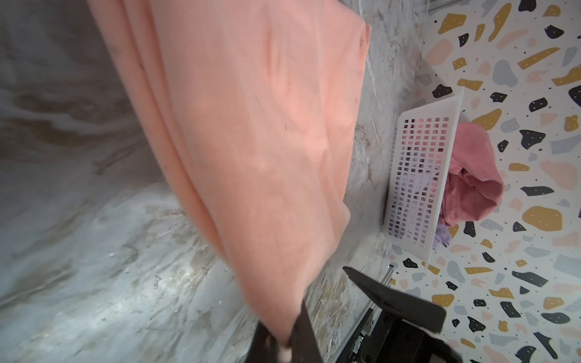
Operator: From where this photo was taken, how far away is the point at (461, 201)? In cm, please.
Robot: Estimated at 50.2 centimetres.
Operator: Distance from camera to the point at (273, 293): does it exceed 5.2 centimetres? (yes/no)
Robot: yes
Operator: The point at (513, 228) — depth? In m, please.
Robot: Looks like 0.509 metres.
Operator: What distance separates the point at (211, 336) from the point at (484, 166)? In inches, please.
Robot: approx 22.3 inches
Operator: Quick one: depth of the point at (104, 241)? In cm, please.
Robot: Around 10.5 centimetres.
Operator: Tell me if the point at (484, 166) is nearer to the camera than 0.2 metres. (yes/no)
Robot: no
